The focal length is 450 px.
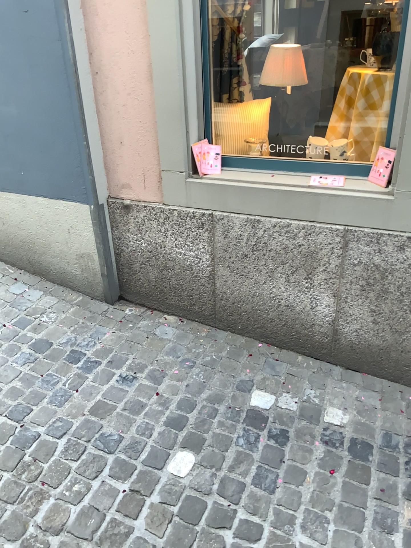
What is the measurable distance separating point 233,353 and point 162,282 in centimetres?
55

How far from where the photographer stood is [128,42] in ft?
6.56

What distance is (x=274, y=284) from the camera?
2.22 meters

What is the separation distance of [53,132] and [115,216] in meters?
0.52

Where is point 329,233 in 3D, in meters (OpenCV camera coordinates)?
(0.55, -0.15, 2.00)

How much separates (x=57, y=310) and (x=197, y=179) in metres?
1.09

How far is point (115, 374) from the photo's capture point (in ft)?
7.04

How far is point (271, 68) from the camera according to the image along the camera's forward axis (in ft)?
6.71

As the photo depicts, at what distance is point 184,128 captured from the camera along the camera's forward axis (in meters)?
2.08

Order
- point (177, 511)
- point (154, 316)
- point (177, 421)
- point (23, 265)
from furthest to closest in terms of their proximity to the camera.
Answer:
1. point (23, 265)
2. point (154, 316)
3. point (177, 421)
4. point (177, 511)

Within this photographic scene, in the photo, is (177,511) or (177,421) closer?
(177,511)

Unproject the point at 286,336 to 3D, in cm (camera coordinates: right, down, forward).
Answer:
(42, 35, 231)

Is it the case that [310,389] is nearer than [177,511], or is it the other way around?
[177,511]

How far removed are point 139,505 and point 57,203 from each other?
1582mm

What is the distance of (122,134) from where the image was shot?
223 centimetres

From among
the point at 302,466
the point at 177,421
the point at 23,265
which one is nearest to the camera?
the point at 302,466

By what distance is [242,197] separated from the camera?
212 centimetres

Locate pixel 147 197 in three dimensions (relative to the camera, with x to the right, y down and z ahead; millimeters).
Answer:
(-292, -364, 2328)

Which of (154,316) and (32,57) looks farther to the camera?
(154,316)

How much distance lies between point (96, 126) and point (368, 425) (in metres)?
1.86

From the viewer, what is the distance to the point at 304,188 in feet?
6.56

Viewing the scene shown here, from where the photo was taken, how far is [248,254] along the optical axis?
2.21m

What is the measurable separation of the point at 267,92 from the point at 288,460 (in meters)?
1.77
